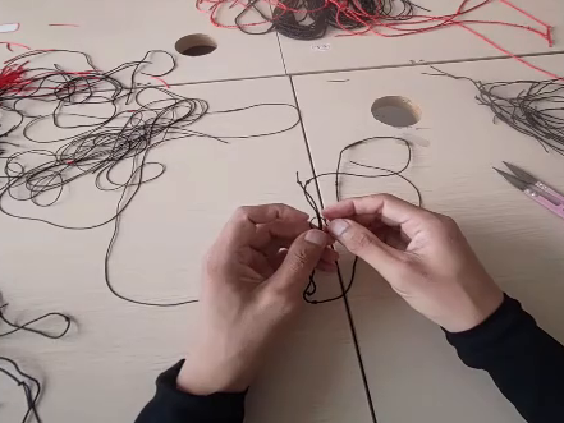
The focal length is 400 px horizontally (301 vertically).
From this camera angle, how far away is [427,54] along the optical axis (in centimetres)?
42.3

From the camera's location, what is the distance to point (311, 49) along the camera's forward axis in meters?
0.433

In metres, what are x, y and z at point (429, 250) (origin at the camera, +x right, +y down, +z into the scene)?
(0.094, 0.030, 0.271)

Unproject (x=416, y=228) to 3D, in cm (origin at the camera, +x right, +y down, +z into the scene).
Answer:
(9.1, 1.2, 27.9)

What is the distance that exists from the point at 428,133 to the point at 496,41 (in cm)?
20.5

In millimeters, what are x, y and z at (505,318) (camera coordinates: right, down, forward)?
(130, 77, 259)

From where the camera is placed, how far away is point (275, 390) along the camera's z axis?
0.995 feet

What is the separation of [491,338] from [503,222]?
135 mm

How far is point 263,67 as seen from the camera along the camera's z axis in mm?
426

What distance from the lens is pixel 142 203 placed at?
0.368 m

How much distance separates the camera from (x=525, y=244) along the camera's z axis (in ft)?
1.104

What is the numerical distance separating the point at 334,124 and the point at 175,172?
16.6 centimetres

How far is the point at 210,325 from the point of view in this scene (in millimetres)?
270

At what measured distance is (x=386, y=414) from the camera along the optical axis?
1.086 ft

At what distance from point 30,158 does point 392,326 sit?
1.216 feet

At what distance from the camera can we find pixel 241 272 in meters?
0.274

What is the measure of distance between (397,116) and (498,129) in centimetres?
10.0
